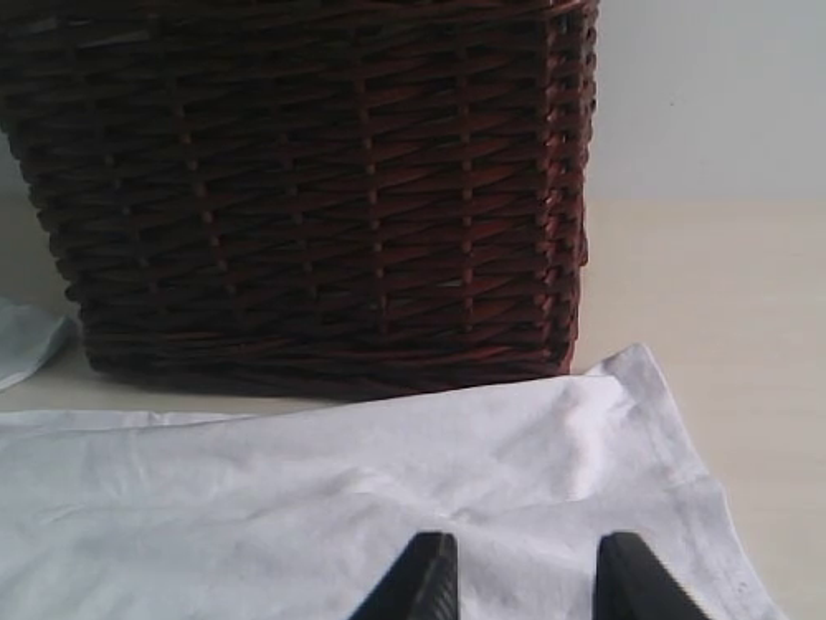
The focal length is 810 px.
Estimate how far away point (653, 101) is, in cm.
65.6
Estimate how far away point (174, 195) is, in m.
0.390
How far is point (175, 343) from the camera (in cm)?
45.2
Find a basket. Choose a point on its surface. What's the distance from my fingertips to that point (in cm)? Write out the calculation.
Where the fingertips would meet: pixel (519, 582), depth ≈ 12.0 cm
Basket: pixel (296, 197), depth ≈ 38.6 cm
Ahead = object depth - fingertip depth = 38.6 - 12.0 = 26.6 cm
Right of the fingertips ≈ -10.6 cm
Down from the fingertips ≈ -11.2 cm
Straight-line distance = sqrt(ahead^2 + right^2 + down^2) = sqrt(26.6^2 + (-10.6)^2 + (-11.2)^2) = 30.7 cm
